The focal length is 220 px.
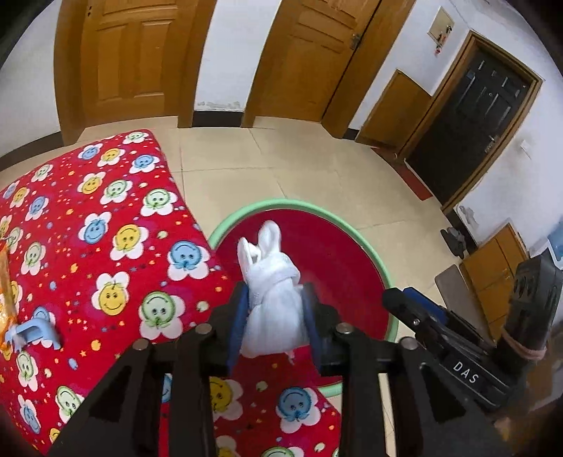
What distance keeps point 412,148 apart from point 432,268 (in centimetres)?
156.5

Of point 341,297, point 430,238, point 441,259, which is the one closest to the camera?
point 341,297

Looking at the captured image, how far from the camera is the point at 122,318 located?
4.72 inches

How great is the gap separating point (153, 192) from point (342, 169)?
1484 millimetres

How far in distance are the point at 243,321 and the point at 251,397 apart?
0.259 ft

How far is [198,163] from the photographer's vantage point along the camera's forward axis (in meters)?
1.07

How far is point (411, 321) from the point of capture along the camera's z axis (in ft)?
0.41

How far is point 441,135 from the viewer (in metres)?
1.68

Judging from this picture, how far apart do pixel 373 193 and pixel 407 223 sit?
0.34 meters

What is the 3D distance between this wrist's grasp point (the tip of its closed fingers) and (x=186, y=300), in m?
0.07

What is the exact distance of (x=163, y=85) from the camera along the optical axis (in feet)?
3.43

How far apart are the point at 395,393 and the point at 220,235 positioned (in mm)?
216

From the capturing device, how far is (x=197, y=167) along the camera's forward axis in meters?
1.05

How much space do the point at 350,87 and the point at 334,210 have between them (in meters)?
1.22

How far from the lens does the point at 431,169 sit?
1904mm

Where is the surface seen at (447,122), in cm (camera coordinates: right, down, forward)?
(181.1, -118.4, 157.3)

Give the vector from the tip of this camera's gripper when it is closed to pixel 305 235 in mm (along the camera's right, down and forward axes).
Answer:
(40, -30, 197)

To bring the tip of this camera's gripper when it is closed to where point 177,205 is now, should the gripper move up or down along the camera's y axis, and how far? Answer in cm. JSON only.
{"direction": "up", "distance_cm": 6.1}

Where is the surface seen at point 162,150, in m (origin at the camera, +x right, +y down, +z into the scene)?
(-0.671, -0.470, 1.050)

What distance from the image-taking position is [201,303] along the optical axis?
150 millimetres

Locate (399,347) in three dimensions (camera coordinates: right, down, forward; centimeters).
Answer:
(4.4, 4.2, 6.2)

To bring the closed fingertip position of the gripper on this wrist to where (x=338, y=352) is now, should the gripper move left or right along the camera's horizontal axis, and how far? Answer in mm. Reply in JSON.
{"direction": "right", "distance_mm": 22}

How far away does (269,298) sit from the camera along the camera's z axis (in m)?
0.11

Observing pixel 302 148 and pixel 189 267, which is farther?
pixel 302 148

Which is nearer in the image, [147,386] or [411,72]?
[147,386]

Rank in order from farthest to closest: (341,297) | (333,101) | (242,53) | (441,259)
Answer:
(333,101)
(441,259)
(242,53)
(341,297)

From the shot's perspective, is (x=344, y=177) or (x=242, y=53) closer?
(x=242, y=53)
